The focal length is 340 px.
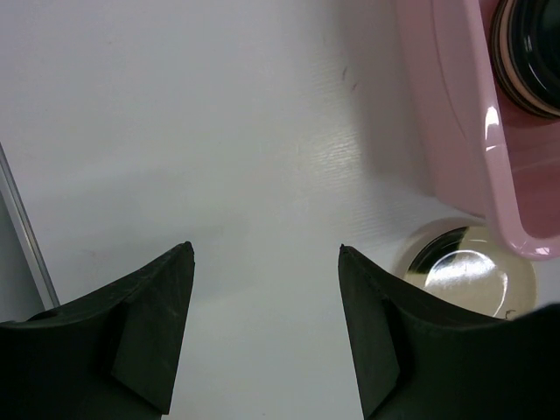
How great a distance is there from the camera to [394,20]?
1.117 feet

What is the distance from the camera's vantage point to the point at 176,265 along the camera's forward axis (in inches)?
4.83

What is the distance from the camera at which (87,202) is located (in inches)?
13.61

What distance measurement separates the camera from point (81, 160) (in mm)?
340

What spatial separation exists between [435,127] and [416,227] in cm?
11.1

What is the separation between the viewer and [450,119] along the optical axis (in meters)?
0.257

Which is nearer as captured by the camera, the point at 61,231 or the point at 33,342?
the point at 33,342

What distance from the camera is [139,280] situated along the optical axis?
10.1cm

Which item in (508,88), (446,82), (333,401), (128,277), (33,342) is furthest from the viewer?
(333,401)

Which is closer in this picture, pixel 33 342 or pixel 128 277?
pixel 33 342

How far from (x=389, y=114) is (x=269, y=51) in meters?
0.137

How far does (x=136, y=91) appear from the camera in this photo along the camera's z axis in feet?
1.100

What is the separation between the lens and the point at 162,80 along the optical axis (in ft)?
1.100

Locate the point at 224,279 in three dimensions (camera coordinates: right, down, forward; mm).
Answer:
(-62, 73, 363)

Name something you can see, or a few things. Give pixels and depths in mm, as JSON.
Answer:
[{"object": "cream plate", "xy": [463, 272], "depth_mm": 371}]

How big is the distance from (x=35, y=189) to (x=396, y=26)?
1.306 feet

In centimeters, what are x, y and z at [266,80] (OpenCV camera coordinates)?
(-1.7, -13.0, 34.1)

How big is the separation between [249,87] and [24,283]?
31.7cm
